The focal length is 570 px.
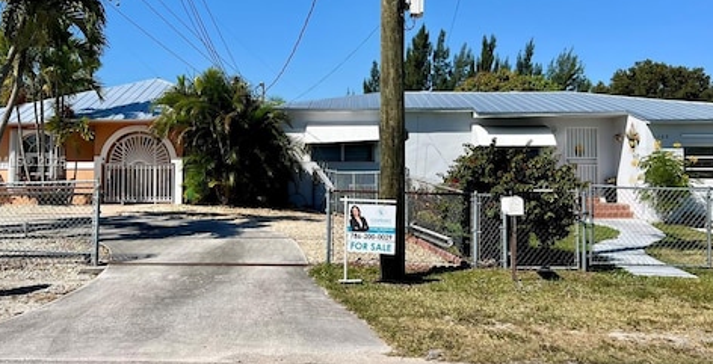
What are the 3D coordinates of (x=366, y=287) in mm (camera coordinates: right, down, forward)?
(137, 1469, 8018)

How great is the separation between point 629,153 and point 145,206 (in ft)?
49.3

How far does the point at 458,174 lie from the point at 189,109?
35.7 feet

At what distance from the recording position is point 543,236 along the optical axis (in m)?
9.03

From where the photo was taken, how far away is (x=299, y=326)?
6.14 meters

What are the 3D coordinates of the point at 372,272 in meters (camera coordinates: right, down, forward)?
(0.24, 1.40, 8.89)

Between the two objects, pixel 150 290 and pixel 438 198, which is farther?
pixel 438 198

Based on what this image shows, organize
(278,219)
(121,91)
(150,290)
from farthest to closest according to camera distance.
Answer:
(121,91) → (278,219) → (150,290)

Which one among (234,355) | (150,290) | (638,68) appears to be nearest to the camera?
(234,355)

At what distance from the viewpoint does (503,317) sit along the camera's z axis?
6464mm

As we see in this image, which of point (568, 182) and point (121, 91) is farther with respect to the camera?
point (121, 91)

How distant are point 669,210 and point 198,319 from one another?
1349cm

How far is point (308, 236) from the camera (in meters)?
12.5

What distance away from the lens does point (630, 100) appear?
20.5m

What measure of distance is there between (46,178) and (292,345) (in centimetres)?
1844

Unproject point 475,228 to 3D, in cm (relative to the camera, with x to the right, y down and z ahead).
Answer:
(187, 74, 907)

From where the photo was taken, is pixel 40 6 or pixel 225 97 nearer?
pixel 40 6

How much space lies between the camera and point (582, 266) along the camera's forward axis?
9081 mm

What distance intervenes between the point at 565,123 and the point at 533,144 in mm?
2124

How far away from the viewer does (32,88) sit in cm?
1940

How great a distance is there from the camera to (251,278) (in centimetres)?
851

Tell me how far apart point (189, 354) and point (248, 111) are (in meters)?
13.7

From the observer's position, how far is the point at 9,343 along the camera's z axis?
5527 millimetres
